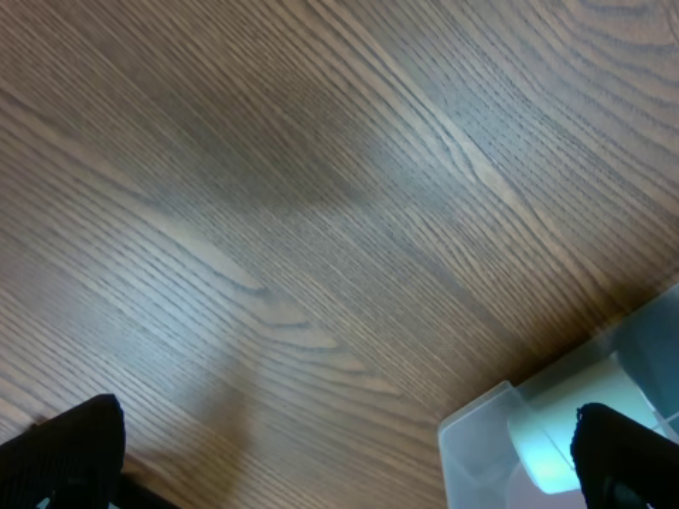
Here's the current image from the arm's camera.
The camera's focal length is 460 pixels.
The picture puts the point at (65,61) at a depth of 0.26 meters.
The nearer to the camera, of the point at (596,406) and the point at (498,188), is the point at (596,406).
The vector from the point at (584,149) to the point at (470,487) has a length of 0.28 meters.
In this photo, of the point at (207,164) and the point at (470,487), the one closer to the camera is the point at (207,164).
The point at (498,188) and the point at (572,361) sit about 0.14 meters from each other.
